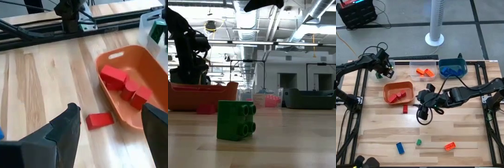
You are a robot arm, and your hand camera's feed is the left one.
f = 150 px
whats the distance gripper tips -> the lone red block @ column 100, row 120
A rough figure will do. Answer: The fingertips are 25 cm from the lone red block @ column 100, row 120.
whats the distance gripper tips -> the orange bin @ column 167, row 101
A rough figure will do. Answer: The fingertips are 31 cm from the orange bin @ column 167, row 101.
